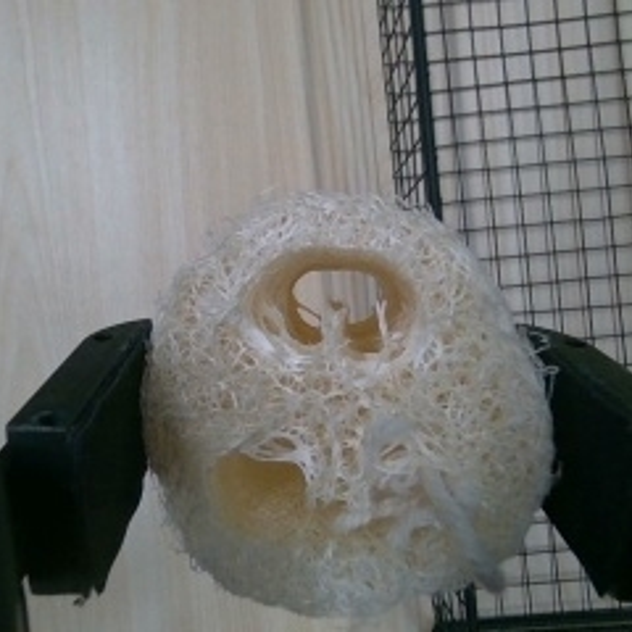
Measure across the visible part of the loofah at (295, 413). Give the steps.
Physical size ≈ 5.8 cm
Edge pixels: (149, 445), (535, 363)
Size in pixels = √((535 − 149)² + (445 − 363)²) = 395 px
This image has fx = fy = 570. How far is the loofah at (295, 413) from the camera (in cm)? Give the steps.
Depth = focal length × physical size ÷ size in pixels = 570 × 5.8 ÷ 395 = 8.4 cm
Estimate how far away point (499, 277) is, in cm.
25.1
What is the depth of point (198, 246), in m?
0.259
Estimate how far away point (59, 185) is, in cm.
26.3
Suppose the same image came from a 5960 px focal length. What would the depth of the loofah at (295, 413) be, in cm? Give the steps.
Depth = focal length × physical size ÷ size in pixels = 5960 × 5.8 ÷ 395 = 87.5 cm
